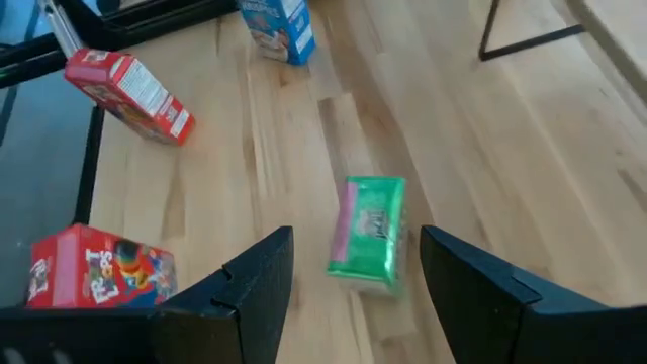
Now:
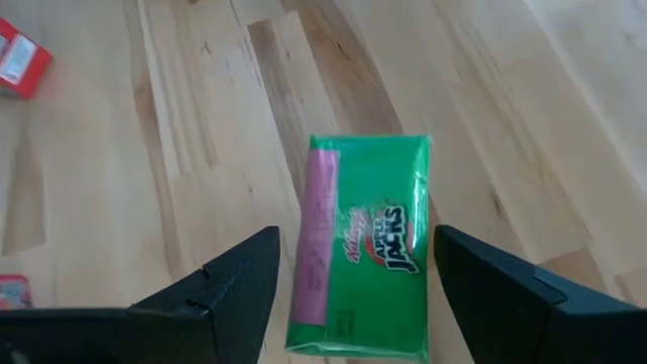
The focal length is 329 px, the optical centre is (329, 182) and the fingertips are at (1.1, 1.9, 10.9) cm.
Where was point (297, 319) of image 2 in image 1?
[335, 258]
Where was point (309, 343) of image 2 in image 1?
[338, 271]
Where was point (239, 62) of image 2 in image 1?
[310, 125]
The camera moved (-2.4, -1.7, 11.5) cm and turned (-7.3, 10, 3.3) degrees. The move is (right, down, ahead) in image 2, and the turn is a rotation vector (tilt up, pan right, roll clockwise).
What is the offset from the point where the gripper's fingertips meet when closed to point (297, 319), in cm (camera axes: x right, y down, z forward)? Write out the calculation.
Same point in image 1: (335, 258)
Lens distortion: small
With the camera's turn undone = (335, 258) rotated by (7.3, -10, -3.3) degrees = (281, 217)
Shift in y = 217 - 319 = -102 px
Pixels from centre = 217 - 182 = 35 px
Depth = (focal length · move down - pixels from centre · move ahead) / shift = (329 · (-1.7) - 35 · 11.5) / (-102) = (-559.3 - 402.5) / (-102) = -961.8 / (-102) = 9.4 cm
Right of the camera = (x - centre x) · depth / focal length = (297 - 329) · 9.4 / 329 = -0.9 cm
Down from the camera = (y - centre y) · depth / focal length = (319 - 182) · 9.4 / 329 = 3.9 cm
From the fingertips = (right, down, depth) - fingertips = (-0.9, 3.9, 9.4) - (1.1, 1.9, 10.9) = (-2.0, 2.0, -1.5) cm
Between the fingers? maybe
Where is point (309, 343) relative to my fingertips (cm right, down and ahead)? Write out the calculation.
Same point in image 1: (338, 271)
Lens distortion: small
With the camera's turn undone = (338, 271) rotated by (7.3, -10, -3.3) degrees = (285, 229)
Shift in y = 229 - 343 = -114 px
Pixels from centre = 229 - 182 = 47 px
Depth = (focal length · move down - pixels from centre · move ahead) / shift = (329 · (-1.7) - 47 · 11.5) / (-114) = (-559.3 - 540.5) / (-114) = -1099.8 / (-114) = 9.6 cm
Right of the camera = (x - centre x) · depth / focal length = (309 - 329) · 9.6 / 329 = -0.6 cm
Down from the camera = (y - centre y) · depth / focal length = (343 - 182) · 9.6 / 329 = 4.7 cm
From the fingertips = (right, down, depth) - fingertips = (-0.6, 4.7, 9.6) - (1.1, 1.9, 10.9) = (-1.7, 2.8, -1.3) cm
Between the fingers? no
